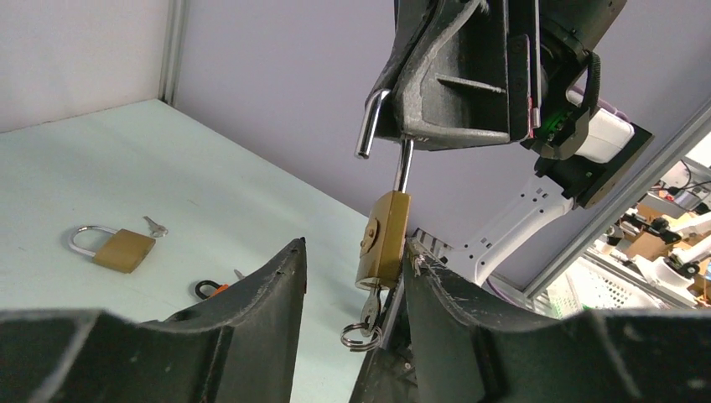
* **camera range to the spot at pixel (433, 200):** 840 millimeters
* **d(the spot at pixel (96, 218), the spot at pixel (433, 200)):** 644 millimeters
* **distant one of the spot at pixel (563, 238), the spot at pixel (96, 218):** The spot at pixel (563, 238)
